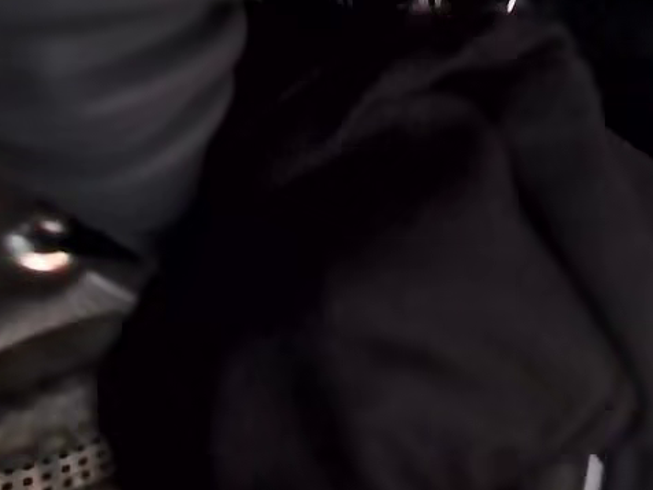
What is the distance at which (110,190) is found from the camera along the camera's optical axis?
0.243ft

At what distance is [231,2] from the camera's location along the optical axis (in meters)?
0.06

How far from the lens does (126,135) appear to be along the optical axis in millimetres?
63

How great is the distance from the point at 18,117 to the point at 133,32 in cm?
2.1

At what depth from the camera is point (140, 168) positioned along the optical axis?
7.0 cm

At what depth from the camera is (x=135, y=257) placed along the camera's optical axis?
122 millimetres

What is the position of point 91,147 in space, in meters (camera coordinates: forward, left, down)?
(0.064, 0.035, -0.015)

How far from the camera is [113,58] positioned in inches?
2.07

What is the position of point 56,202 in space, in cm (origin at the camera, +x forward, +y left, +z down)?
(8.1, 5.1, -0.8)

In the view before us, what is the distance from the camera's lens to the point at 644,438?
94mm

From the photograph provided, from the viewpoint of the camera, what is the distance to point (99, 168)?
69 mm

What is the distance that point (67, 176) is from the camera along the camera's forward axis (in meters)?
0.07

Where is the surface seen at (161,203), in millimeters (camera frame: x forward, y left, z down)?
(78, 30, -8)
